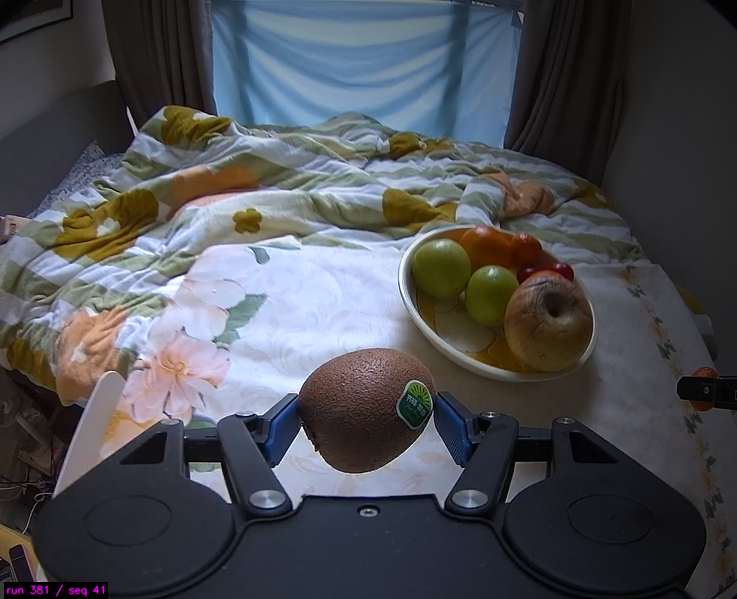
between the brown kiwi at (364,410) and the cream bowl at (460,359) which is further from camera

the cream bowl

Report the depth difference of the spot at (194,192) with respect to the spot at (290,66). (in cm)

-38.2 centimetres

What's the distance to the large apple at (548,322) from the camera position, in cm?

21.4 centimetres

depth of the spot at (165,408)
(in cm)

24.1 centimetres

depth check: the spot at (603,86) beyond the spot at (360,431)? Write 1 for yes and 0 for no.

1

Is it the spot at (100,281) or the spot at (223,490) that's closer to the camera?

the spot at (223,490)

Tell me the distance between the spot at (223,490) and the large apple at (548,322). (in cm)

25.1 centimetres

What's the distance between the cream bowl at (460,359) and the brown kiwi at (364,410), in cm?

14.4 centimetres

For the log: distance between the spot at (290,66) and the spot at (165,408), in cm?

147.4 centimetres

